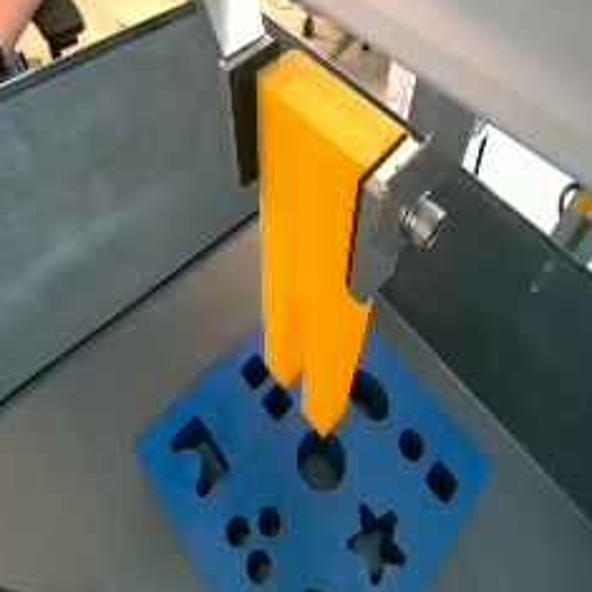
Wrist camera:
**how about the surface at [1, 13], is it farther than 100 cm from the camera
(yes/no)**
no

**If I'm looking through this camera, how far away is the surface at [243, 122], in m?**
0.14 m

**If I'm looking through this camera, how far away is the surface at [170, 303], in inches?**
19 in

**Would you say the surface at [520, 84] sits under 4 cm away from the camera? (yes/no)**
no

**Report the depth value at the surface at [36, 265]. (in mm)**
415 mm

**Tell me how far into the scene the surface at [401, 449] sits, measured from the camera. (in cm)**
39 cm

